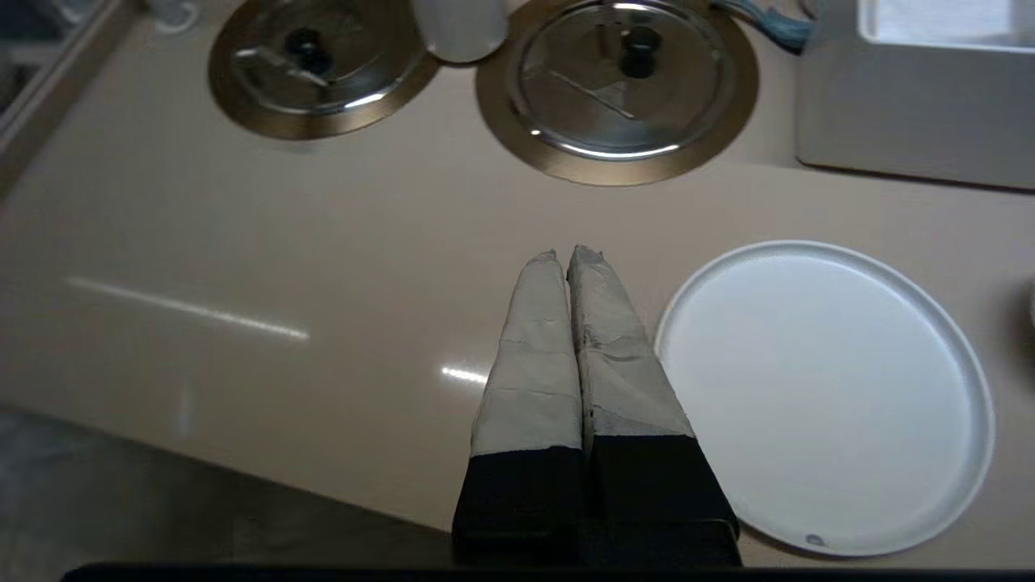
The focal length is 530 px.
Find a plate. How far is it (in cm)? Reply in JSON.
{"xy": [821, 364], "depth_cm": 45.5}
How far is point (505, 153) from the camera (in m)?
0.59
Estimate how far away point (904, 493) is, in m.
0.40
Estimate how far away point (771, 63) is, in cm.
60.3
